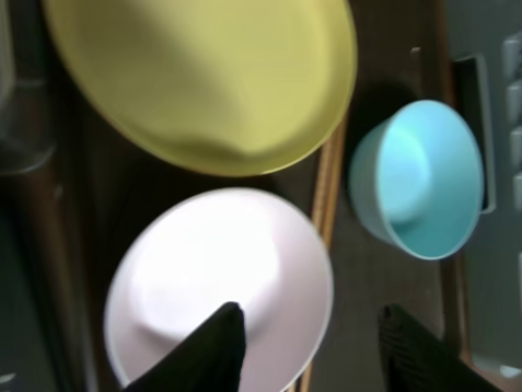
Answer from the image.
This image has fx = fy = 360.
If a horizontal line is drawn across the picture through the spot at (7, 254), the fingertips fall below it.
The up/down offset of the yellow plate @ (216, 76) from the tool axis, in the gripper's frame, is 0.041 m up.
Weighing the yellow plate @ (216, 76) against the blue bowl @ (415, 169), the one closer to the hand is the yellow plate.
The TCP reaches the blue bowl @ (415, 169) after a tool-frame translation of 0.095 m right, 0.047 m down and 0.228 m forward.
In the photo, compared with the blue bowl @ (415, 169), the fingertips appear lower.
